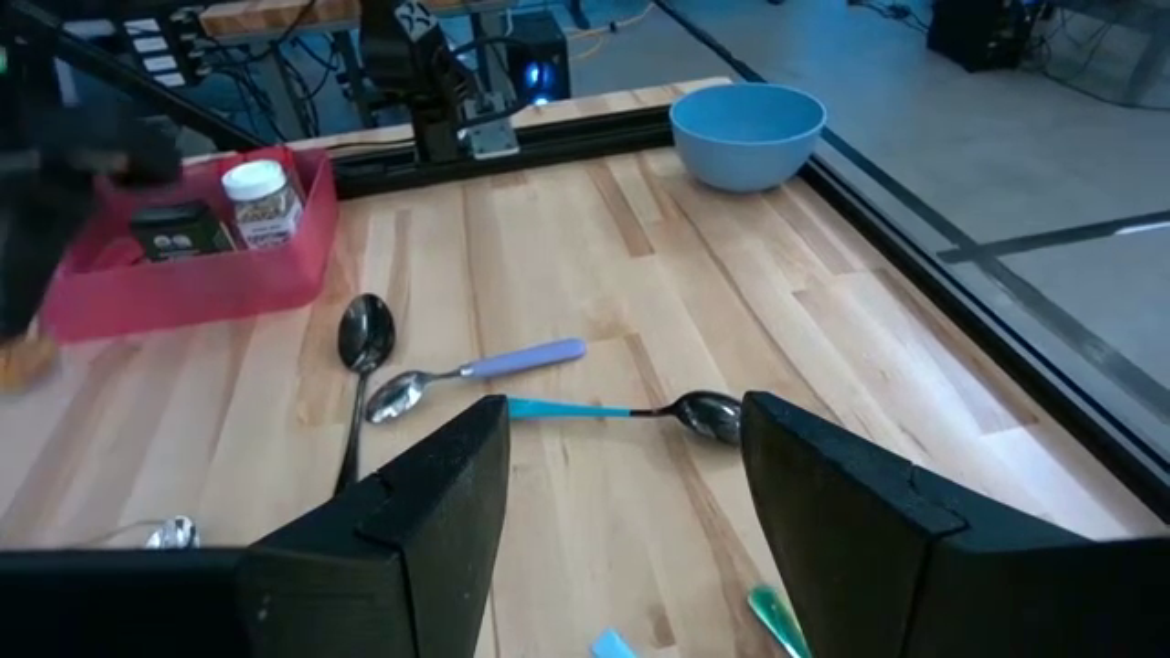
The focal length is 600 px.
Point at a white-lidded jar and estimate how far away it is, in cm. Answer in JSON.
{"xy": [262, 203], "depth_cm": 47.2}
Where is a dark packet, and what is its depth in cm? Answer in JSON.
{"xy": [174, 234], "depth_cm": 48.5}
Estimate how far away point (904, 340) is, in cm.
43.1
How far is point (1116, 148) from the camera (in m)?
2.326
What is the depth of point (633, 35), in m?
3.643
